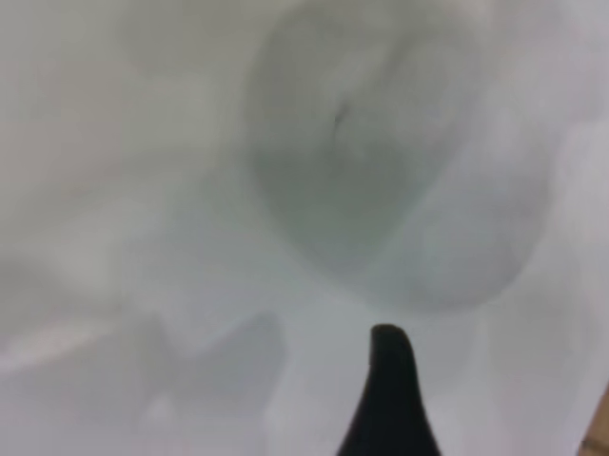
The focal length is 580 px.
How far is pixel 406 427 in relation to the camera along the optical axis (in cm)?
8.9

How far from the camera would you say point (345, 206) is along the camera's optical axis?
25.1 centimetres

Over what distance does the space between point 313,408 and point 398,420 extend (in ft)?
0.489

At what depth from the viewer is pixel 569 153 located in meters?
0.359

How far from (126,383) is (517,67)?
0.267 metres

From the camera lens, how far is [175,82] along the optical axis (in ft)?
0.692

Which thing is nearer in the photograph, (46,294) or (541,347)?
(46,294)

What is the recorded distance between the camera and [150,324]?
196mm

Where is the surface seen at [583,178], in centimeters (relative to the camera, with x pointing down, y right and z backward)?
(-3.6, 17.0, -36.8)

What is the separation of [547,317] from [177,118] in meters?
0.237

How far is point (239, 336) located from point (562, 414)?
215 mm

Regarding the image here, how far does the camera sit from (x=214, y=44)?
0.222 metres

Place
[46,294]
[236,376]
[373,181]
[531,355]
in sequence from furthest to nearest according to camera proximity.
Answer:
[531,355] → [373,181] → [236,376] → [46,294]

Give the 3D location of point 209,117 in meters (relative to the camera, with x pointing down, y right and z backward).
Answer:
(-0.044, -0.038, -0.218)

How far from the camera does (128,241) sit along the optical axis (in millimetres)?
194

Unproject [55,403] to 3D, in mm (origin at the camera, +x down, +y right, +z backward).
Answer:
(51, -77, -177)

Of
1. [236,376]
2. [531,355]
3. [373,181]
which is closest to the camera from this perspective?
[236,376]

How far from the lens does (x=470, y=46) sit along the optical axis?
31.0cm

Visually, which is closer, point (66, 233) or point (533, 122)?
point (66, 233)

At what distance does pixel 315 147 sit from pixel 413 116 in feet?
0.206

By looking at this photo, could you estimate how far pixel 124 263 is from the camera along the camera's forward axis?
0.633ft

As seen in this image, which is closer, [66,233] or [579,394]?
[66,233]

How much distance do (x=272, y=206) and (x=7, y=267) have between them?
3.76 inches
